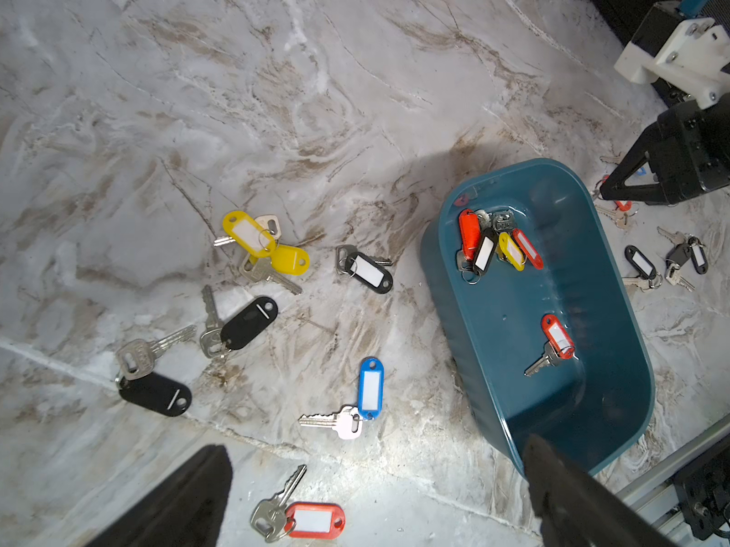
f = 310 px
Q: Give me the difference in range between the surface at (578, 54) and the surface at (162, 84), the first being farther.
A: 123 mm
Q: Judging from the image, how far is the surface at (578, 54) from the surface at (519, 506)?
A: 496 mm
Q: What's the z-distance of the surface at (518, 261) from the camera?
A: 306 mm
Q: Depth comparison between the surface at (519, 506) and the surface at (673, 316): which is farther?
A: the surface at (673, 316)
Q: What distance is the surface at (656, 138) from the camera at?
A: 249 mm
